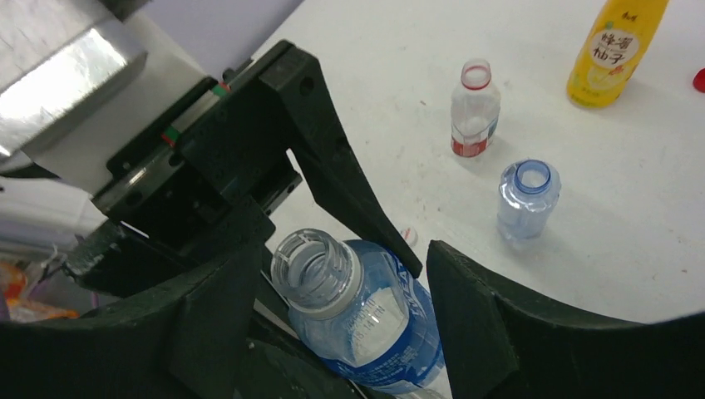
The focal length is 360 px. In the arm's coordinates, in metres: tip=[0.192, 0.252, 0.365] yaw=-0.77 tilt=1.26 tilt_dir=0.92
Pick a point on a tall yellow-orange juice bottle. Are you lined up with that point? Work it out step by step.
Tall yellow-orange juice bottle: pixel (615, 46)
Where the gripper would land if lowered vertically: (349, 247)
Error right in the image ≈ 0.224 m
Error up in the image ≈ 0.260 m
Image right, in the arm's axes = (cos(yaw), sin(yaw)) = (cos(-0.77), sin(-0.77)) = (0.718, -0.696)
Image up, in the arm's axes = (-sin(yaw), cos(yaw)) = (0.696, 0.718)
Move = error right * image right + error up * image up = 0.224 * (0.718, -0.696) + 0.260 * (0.696, 0.718) = (0.342, 0.031) m
Goal = tip + move = (0.192, 0.252) + (0.342, 0.031) = (0.534, 0.283) m
Distance to move = sqrt(0.342^2 + 0.031^2) = 0.343 m
Lined up (within 0.02 m)? 0.343 >= 0.02, so no
